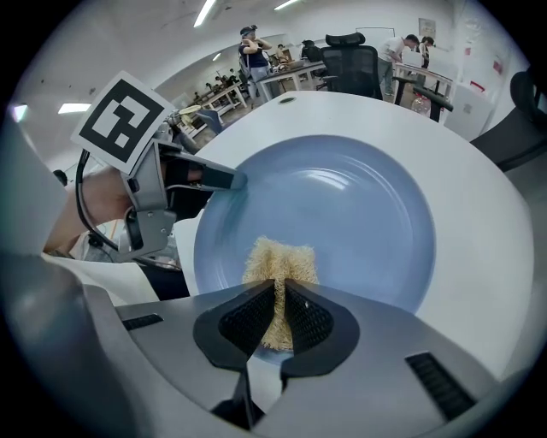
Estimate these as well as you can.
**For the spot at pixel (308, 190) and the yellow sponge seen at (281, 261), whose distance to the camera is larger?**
spot at pixel (308, 190)

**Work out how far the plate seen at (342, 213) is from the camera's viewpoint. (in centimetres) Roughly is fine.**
14

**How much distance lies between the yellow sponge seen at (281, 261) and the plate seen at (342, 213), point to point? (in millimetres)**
83

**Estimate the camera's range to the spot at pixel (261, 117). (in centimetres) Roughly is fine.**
34

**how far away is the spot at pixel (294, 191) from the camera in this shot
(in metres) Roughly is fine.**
0.17

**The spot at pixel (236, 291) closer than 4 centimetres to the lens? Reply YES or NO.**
NO.

